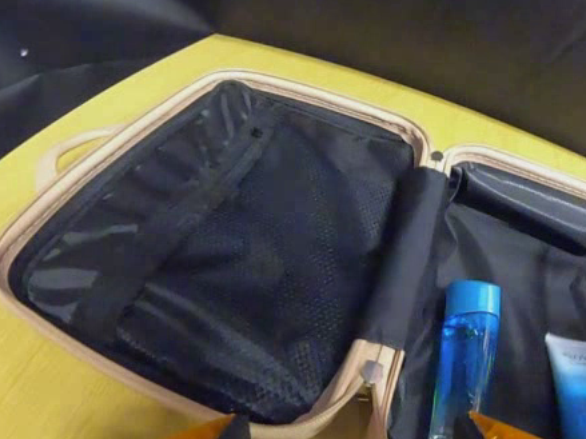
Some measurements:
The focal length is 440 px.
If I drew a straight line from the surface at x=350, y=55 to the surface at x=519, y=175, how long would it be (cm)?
30.7
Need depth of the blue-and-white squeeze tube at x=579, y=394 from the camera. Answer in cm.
23.2
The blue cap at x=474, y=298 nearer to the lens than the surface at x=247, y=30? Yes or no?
yes
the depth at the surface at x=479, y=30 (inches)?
16.0
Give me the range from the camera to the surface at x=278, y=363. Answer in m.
0.223
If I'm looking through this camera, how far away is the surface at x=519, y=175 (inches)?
13.6
